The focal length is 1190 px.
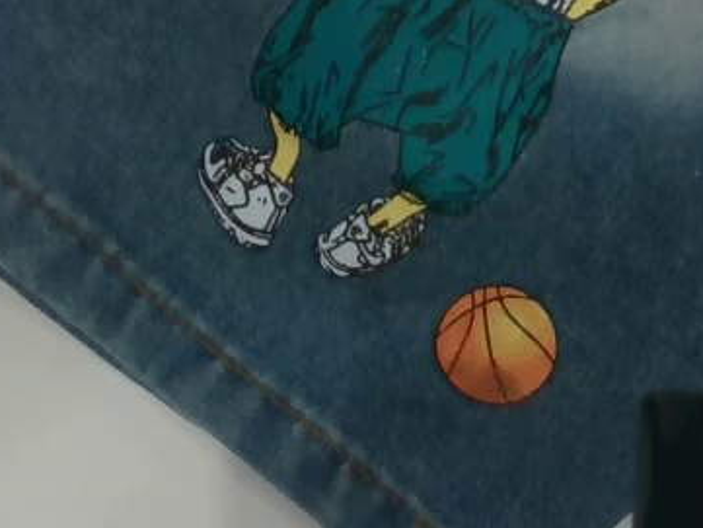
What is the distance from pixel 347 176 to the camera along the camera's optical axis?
0.900ft

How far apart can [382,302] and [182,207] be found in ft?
0.167

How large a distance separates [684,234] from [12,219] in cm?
15.3

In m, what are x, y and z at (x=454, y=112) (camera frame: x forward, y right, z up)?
(0.271, 0.024, 0.035)

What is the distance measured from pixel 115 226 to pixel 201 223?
0.063 ft

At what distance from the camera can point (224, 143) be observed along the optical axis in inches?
10.85

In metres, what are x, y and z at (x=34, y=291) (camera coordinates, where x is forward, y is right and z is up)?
(0.279, -0.071, -0.006)

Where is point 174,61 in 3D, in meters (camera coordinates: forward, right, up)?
(0.274, -0.040, 0.046)

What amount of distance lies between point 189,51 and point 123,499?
10.5cm

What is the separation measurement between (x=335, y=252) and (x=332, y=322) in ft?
0.055

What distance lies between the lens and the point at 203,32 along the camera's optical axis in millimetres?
273

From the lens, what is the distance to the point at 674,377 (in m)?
0.274

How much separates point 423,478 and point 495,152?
0.078 meters

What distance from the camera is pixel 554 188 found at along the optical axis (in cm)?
27.2

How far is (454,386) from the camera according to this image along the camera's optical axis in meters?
0.279

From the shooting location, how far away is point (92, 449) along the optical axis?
0.286 meters

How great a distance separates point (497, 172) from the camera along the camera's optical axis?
272mm

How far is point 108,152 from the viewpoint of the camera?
27.6 cm
